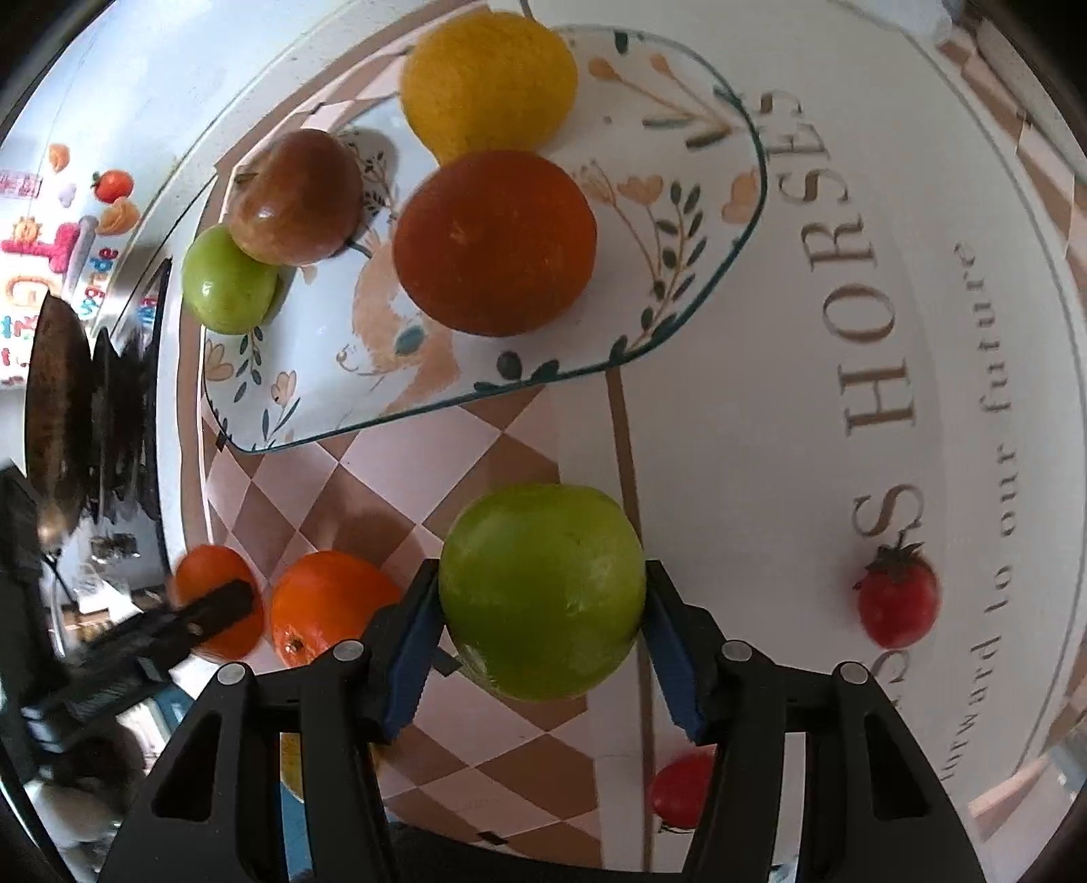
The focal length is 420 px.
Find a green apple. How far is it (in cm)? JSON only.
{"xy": [541, 574], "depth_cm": 8.8}
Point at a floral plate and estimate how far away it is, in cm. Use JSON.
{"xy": [662, 148], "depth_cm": 11.1}
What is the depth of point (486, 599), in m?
0.090
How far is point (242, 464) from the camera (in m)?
0.211
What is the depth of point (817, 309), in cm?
10.8
